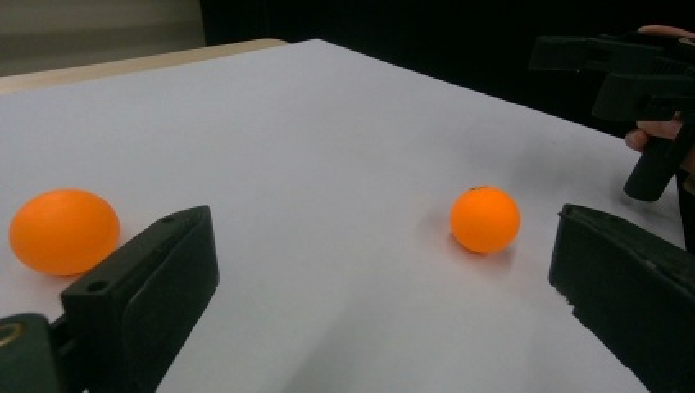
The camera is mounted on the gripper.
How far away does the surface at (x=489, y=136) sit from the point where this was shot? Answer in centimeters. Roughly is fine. 37 centimeters.
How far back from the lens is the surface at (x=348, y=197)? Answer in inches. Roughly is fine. 10 inches.
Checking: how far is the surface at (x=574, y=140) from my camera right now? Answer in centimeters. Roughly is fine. 40 centimeters.
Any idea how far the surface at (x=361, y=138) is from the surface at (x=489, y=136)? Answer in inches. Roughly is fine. 6 inches.
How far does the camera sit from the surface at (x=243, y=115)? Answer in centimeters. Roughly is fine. 33 centimeters.
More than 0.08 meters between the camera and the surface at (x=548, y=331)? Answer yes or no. Yes.
